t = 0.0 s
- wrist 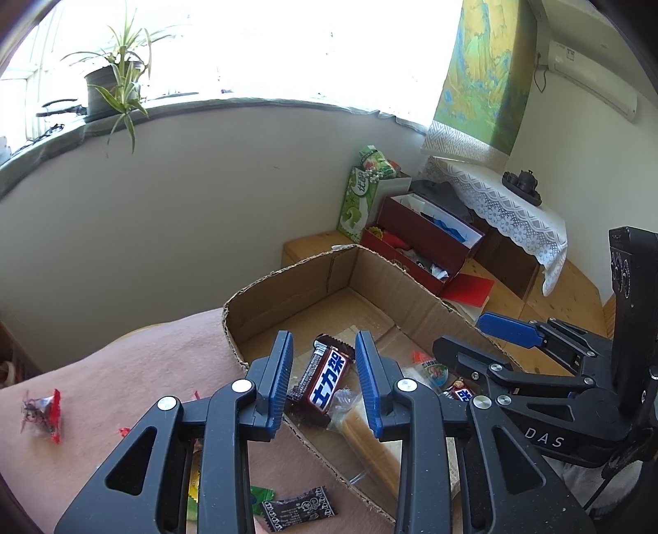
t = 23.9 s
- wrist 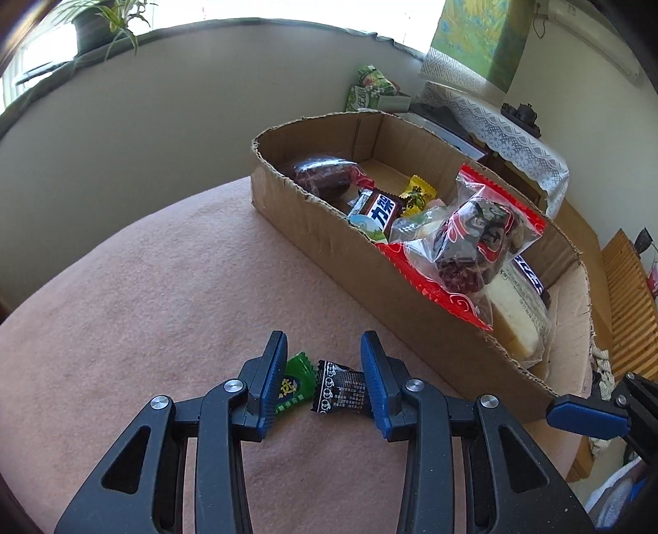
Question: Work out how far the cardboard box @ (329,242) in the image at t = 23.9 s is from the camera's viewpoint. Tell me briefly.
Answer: About 13.2 centimetres from the camera.

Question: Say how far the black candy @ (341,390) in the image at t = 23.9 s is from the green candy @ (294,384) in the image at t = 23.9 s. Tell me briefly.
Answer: About 2.4 centimetres.

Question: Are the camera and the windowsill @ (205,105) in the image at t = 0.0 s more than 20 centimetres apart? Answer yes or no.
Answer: yes

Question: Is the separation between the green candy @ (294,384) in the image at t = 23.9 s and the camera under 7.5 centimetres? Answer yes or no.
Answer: no

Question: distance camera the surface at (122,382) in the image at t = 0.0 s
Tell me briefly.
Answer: About 16.2 centimetres from the camera.

